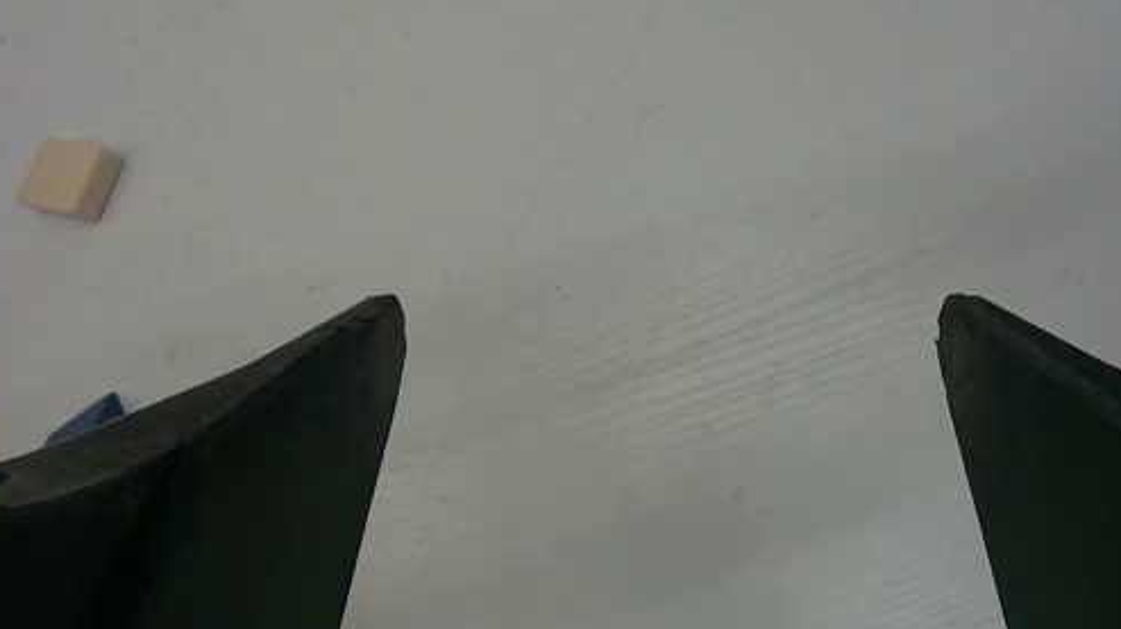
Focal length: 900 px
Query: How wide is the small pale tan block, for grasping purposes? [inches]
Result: 1.3 inches
